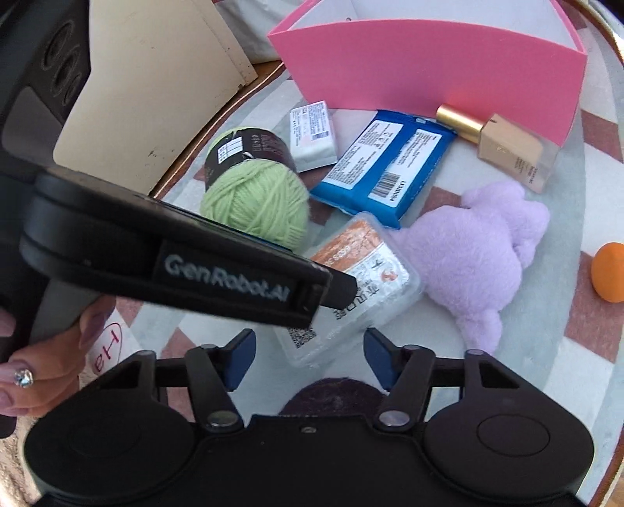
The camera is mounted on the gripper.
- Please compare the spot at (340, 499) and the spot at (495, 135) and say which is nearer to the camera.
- The spot at (340, 499).
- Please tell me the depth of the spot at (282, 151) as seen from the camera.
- 20.7 cm.
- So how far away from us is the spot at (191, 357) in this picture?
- 8.6 cm.
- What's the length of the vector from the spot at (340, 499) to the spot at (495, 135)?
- 24.2 cm.
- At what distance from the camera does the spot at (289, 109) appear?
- 32.3 cm.
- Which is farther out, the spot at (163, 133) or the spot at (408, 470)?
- The spot at (163, 133).
